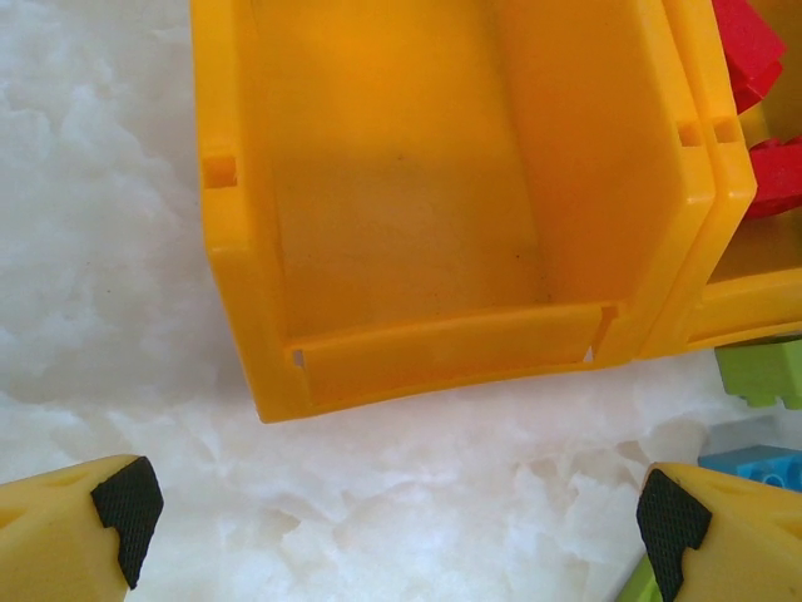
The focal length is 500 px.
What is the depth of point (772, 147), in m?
0.18
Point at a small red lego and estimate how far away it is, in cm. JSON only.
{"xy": [775, 159], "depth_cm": 17.8}
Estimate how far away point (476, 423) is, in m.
0.18
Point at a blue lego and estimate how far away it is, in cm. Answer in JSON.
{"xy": [767, 464], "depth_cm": 17.7}
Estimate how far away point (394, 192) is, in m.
0.19
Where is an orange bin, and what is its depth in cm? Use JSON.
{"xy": [460, 191], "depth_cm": 19.3}
